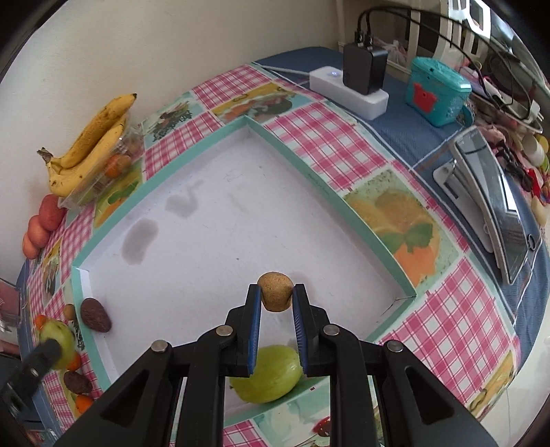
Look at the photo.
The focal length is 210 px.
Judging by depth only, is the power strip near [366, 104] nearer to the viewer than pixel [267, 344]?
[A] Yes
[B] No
B
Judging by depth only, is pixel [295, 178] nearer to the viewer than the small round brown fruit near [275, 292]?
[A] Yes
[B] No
B
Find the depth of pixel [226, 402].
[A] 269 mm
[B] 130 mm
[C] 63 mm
B
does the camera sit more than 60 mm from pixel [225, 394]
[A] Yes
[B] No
A
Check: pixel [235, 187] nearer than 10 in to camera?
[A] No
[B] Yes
B
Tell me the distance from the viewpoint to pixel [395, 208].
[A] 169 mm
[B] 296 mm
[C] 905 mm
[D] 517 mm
A
